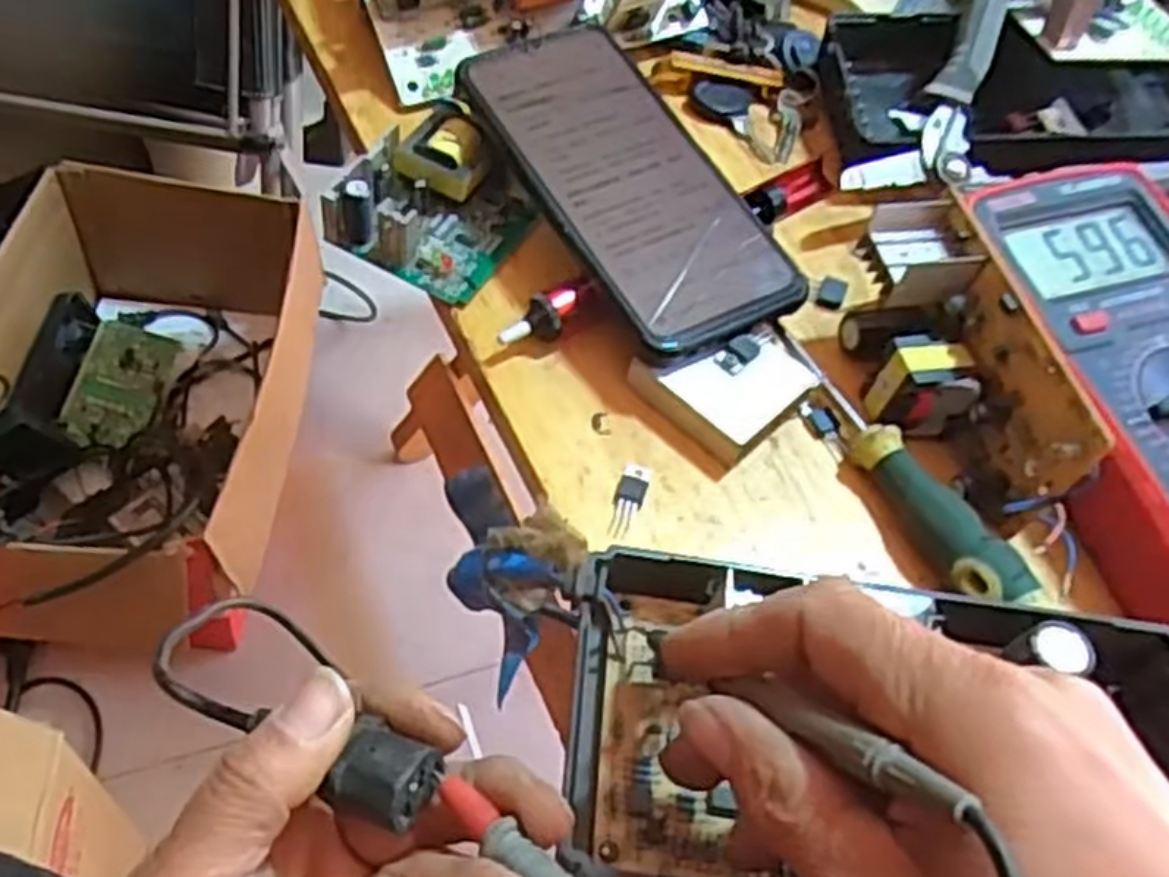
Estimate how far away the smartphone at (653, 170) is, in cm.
41.9
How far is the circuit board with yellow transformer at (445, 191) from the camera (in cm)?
43.3
